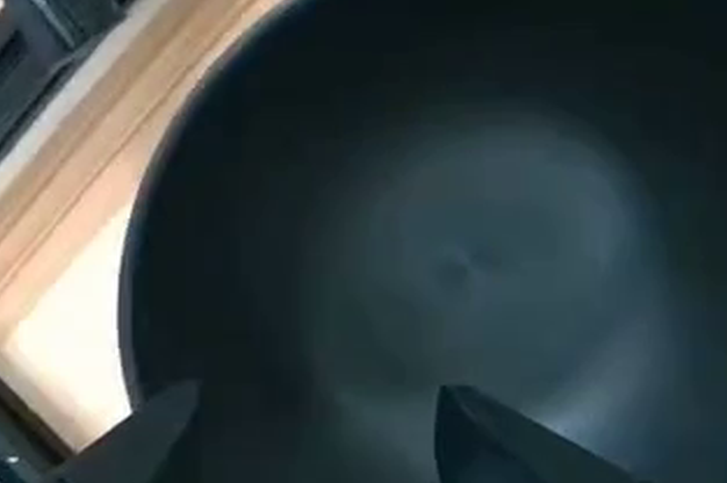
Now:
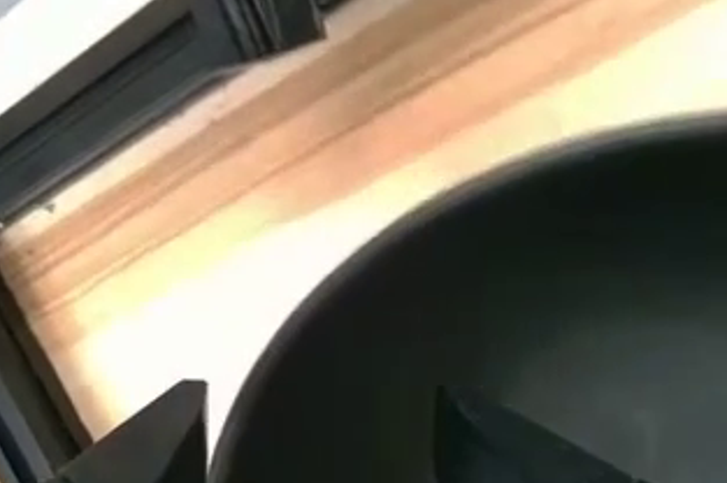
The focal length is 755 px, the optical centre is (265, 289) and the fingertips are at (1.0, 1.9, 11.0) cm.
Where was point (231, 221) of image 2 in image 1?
[100, 195]
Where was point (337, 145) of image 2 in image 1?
[167, 105]
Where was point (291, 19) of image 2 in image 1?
[96, 9]
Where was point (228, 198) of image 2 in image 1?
[93, 176]
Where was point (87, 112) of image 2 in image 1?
out of view
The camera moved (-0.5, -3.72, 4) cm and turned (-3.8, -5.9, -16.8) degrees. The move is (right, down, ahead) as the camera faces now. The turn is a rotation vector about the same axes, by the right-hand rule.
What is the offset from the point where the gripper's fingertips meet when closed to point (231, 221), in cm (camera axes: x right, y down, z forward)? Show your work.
Match in image 1: (100, 195)
Lens distortion: small
Without the rotation = (100, 195) rotated by (3.8, 5.9, 16.8) degrees = (219, 114)
Shift in y = 114 − 221 = -107 px
Pixels from centre = 114 − 289 = -175 px
Depth = (focal length × move down − pixels from centre × move ahead) ÷ shift = (755 × (-3.72) − (-175) × 4) ÷ (-107) = (-2808.6 − (-700)) ÷ (-107) = -2108.6 ÷ (-107) = 19.7 cm
Right of the camera = (x − centre x) × depth ÷ focal length = (231 − 265) × 19.7 ÷ 755 = -0.9 cm
Down from the camera = (y − centre y) × depth ÷ focal length = (221 − 289) × 19.7 ÷ 755 = -1.8 cm
From the fingertips = (right, down, depth) − fingertips = (-0.9, -1.8, 19.7) − (1.0, 1.9, 11.0) = (-1.9, -3.7, 8.7) cm
Is that point where the fingertips would close? no
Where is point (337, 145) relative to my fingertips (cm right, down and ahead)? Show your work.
Match in image 1: (167, 105)
Lens distortion: small
Without the rotation = (167, 105) rotated by (3.8, 5.9, 16.8) degrees = (308, 43)
Shift in y = 43 − 145 = -102 px
Pixels from centre = 43 − 289 = -246 px
Depth = (focal length × move down − pixels from centre × move ahead) ÷ shift = (755 × (-3.72) − (-246) × 4) ÷ (-102) = (-2808.6 − (-984)) ÷ (-102) = -1824.6 ÷ (-102) = 17.9 cm
Right of the camera = (x − centre x) × depth ÷ focal length = (337 − 265) × 17.9 ÷ 755 = 1.7 cm
Down from the camera = (y − centre y) × depth ÷ focal length = (145 − 289) × 17.9 ÷ 755 = -3.4 cm
From the fingertips = (right, down, depth) − fingertips = (1.7, -3.4, 17.9) − (1.0, 1.9, 11.0) = (0.7, -5.3, 6.9) cm
Is that point where the fingertips would close? no
